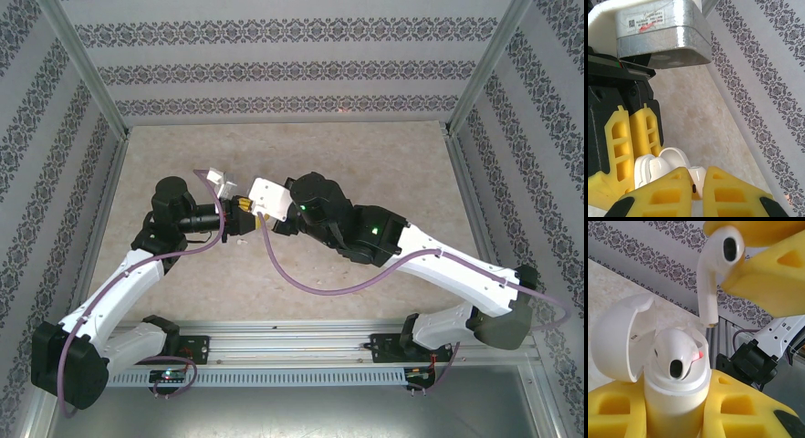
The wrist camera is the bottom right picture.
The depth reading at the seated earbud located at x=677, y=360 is 6.4cm.
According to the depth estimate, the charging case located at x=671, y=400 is 6.5cm from the camera.
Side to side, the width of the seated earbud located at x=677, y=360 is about 1.4cm.
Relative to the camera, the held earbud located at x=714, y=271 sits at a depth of 7.1cm.
